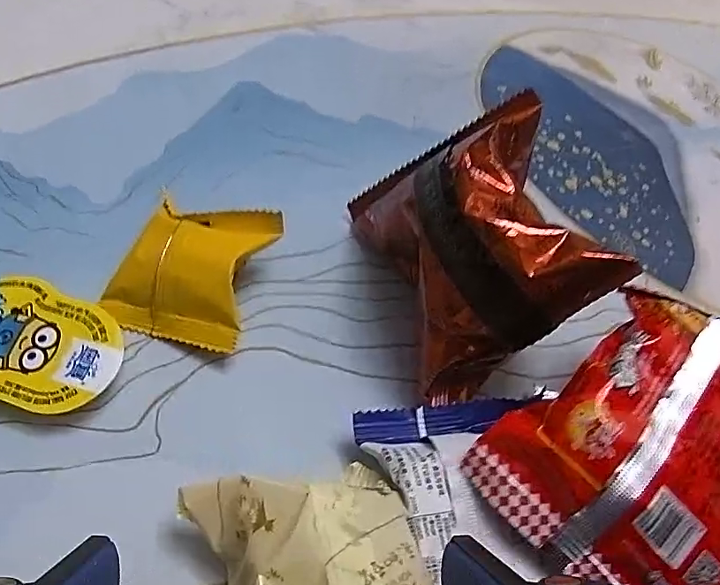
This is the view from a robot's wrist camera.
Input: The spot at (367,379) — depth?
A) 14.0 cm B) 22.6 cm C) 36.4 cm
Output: B
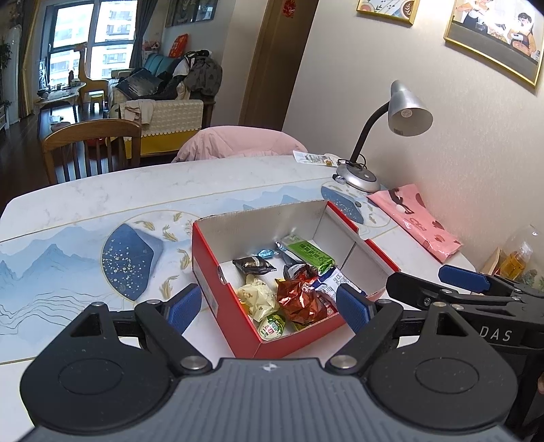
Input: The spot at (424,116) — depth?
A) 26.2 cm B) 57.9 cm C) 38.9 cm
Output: B
